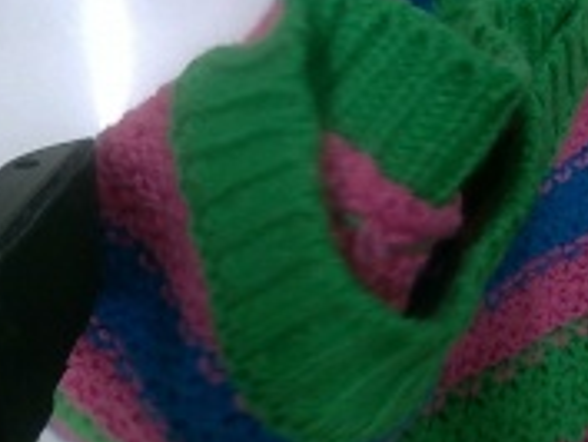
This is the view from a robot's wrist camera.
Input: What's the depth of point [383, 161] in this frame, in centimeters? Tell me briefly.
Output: Point [383, 161] appears at a camera distance of 8.8 centimeters.
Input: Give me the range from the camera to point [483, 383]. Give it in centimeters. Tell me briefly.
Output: Point [483, 383] has a depth from the camera of 10.7 centimeters.
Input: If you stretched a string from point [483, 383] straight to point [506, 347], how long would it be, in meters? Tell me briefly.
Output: Going straight from point [483, 383] to point [506, 347] covers 0.006 meters.
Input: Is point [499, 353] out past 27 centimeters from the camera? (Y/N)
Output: N.
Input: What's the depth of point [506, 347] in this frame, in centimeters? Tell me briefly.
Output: The distance from the camera to point [506, 347] is 10.8 centimeters.
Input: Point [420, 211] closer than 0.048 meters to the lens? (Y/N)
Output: N.
